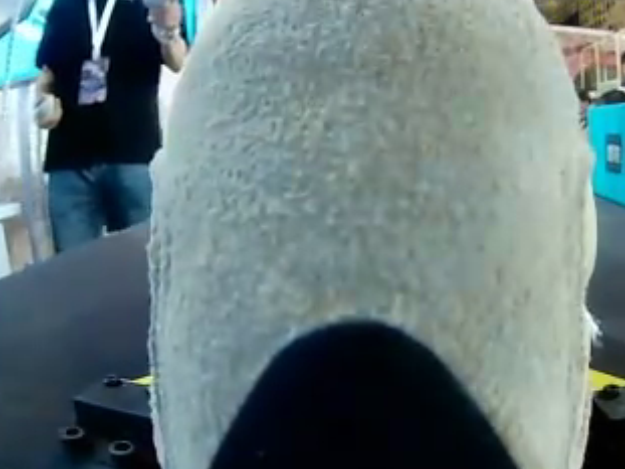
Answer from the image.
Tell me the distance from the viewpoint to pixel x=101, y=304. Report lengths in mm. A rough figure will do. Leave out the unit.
263
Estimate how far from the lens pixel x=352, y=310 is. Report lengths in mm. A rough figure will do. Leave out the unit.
49
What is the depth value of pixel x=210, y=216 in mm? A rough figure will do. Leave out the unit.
56
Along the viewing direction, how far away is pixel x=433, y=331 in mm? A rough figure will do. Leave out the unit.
48
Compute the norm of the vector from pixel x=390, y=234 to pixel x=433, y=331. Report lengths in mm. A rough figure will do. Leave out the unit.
13
